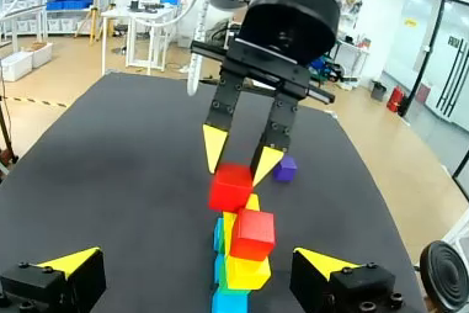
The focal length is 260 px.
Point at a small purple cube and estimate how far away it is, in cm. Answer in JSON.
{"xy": [286, 170], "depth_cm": 42.0}
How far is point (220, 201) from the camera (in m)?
0.21
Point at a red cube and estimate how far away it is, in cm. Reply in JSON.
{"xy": [252, 232], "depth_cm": 19.1}
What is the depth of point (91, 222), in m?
0.30
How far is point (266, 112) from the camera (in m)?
0.62
